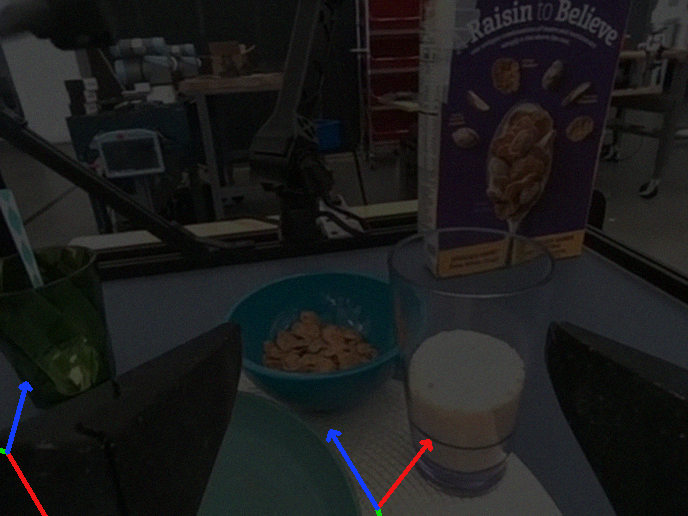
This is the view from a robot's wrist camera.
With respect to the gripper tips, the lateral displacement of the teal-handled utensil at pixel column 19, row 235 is 267 mm to the left.
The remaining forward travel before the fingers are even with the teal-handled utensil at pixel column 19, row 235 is 244 mm.
